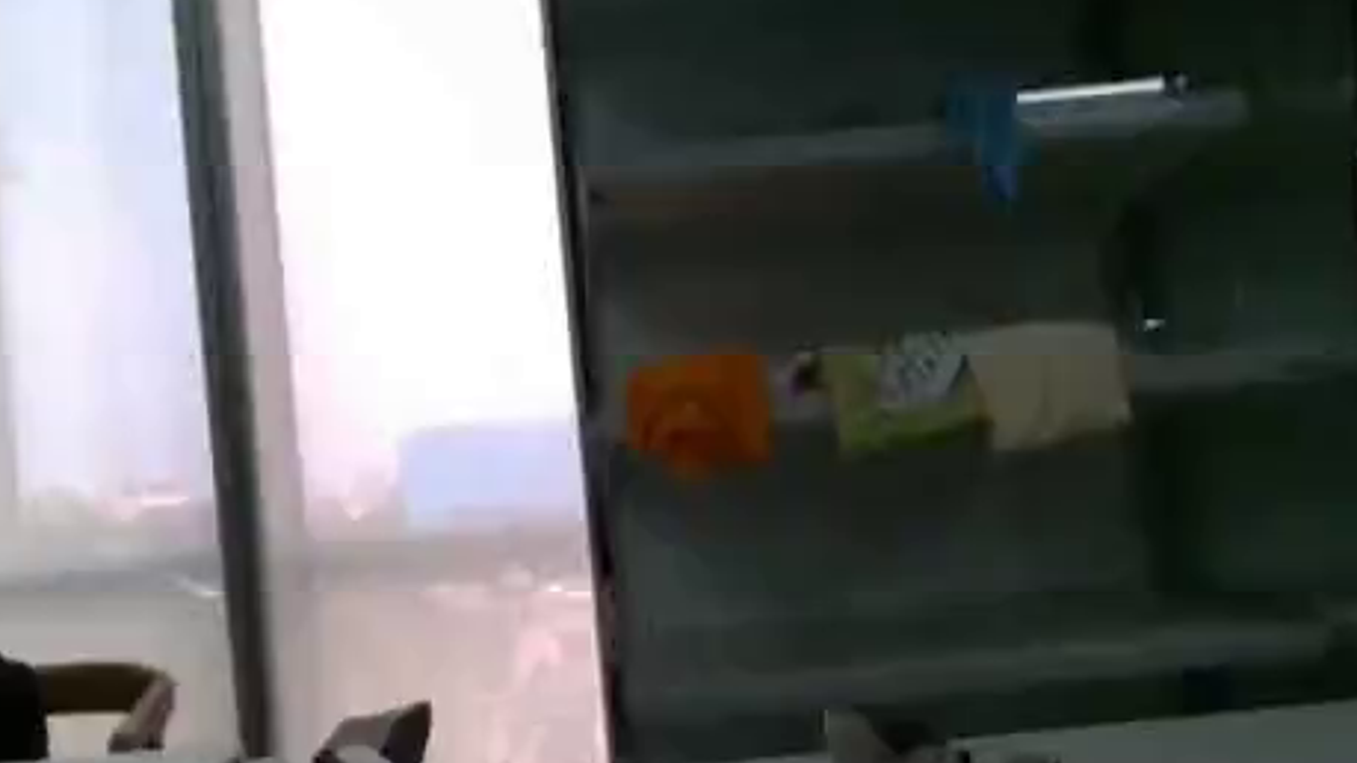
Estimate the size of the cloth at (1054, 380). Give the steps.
Physical span ~ 19.2 cm
Opposite edges: (978, 396), (1120, 367)
Apparent span = sqrt((1120 - 978)**2 + (396 - 367)**2) = 145 px
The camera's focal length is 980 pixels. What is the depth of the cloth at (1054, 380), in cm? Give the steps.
Distance = focal length * physical span / apparent span = 980 * 19.2 / 145 = 129.8 cm
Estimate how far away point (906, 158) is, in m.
1.302
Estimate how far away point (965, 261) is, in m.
1.641
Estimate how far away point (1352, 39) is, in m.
1.140
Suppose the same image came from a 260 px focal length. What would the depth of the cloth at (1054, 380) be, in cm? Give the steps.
Distance = focal length * physical span / apparent span = 260 * 19.2 / 145 = 34.4 cm
